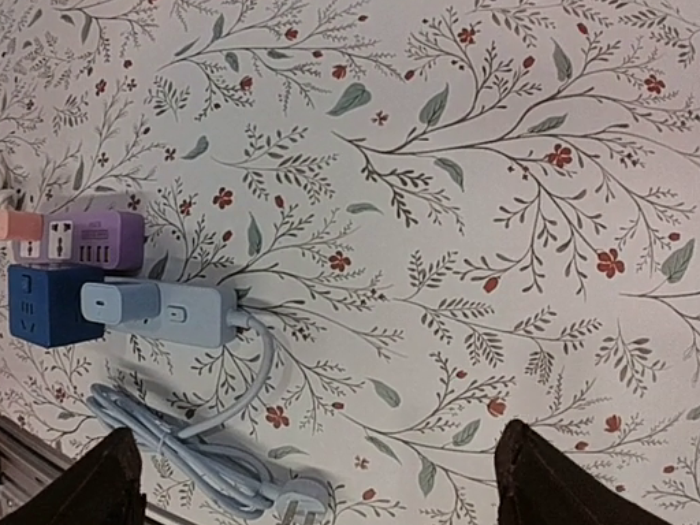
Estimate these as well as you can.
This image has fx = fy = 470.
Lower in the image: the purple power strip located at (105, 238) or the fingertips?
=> the fingertips
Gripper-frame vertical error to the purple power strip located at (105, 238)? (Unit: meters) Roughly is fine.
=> down by 0.08 meters
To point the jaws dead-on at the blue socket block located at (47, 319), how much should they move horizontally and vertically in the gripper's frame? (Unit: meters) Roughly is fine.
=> left by 0.19 meters; down by 0.11 meters
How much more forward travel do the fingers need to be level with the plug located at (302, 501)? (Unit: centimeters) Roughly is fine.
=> 11 centimeters
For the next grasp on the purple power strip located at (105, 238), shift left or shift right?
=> left
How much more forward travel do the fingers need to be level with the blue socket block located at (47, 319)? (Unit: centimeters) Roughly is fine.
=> 18 centimeters
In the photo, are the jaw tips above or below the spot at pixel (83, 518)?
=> above
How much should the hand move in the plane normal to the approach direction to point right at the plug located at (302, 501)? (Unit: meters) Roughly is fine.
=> left by 0.01 meters; down by 0.21 meters
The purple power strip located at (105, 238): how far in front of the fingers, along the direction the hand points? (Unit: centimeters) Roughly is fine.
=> 25 centimeters
